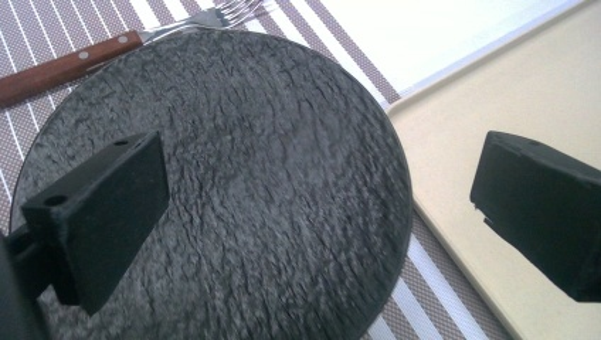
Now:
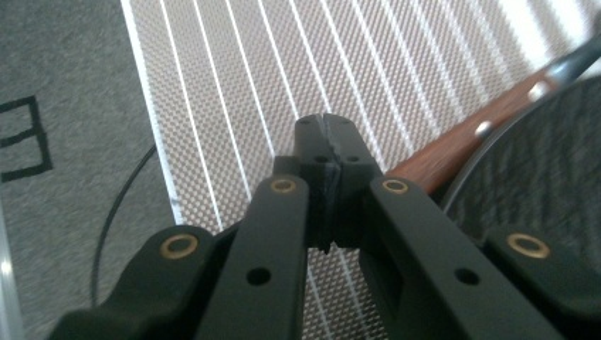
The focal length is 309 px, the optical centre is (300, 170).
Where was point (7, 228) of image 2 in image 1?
out of view
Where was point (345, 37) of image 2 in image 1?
[39, 55]
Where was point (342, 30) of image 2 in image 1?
[37, 52]
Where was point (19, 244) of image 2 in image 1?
out of view
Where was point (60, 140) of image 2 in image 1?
out of view
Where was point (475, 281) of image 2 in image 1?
on the gripper
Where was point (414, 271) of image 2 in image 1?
on the gripper
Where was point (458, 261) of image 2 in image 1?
on the gripper
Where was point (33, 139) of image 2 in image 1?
out of view
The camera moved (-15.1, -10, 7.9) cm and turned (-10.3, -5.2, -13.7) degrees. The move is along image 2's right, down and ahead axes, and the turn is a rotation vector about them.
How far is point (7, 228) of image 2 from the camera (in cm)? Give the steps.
Match in image 1: out of view, so can't triangulate
Estimated depth ~ 67.5 cm
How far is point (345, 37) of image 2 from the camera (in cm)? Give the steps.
Match in image 1: (39, 55)
Lens distortion: small
Without the rotation = (39, 55) rotated by (10.3, 5.2, 13.7) degrees = (101, -62)
Disparity in x = 101 - 345 = -244 px
Pixels from centre = 101 - 300 = -199 px
Depth = (focal length * move right - pixels from centre * move ahead) / disparity = (309 * (-15.1) - (-199) * 7.9) / (-244) = (-4665.9 - (-1572.1)) / (-244) = -3093.8 / (-244) = 12.7 cm
